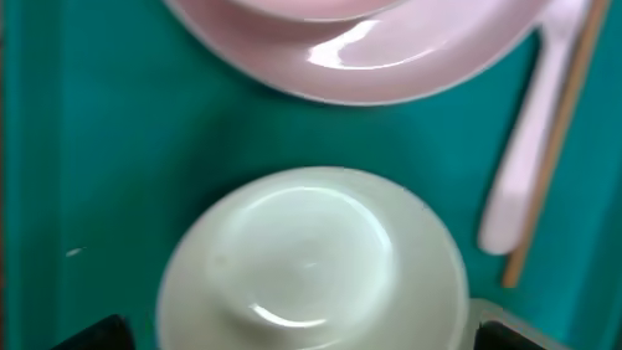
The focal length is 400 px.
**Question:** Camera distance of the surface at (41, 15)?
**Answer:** It's roughly 6.2 inches from the lens.

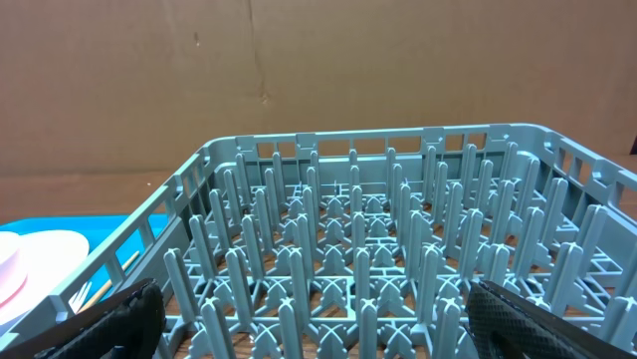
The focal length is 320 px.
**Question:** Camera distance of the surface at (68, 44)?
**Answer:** It's roughly 22.2 inches from the lens.

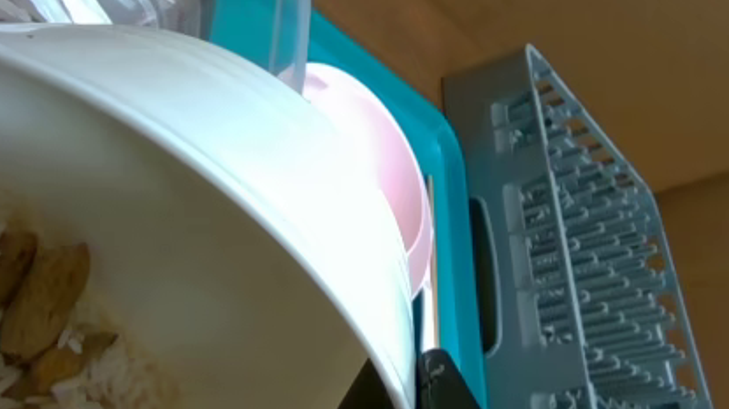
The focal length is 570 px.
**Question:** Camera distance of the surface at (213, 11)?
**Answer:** It's roughly 14.1 inches from the lens.

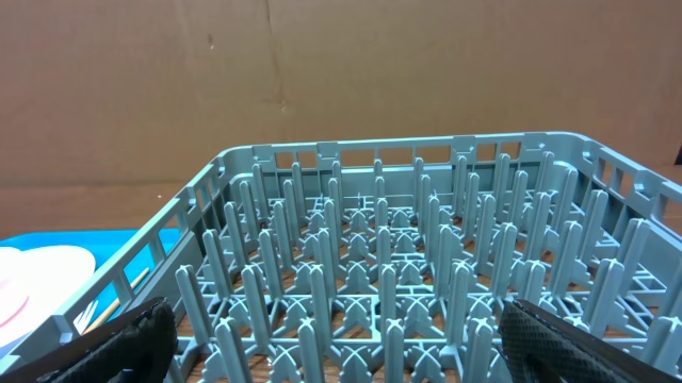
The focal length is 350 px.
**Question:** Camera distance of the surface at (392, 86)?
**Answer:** It's roughly 22.0 inches from the lens.

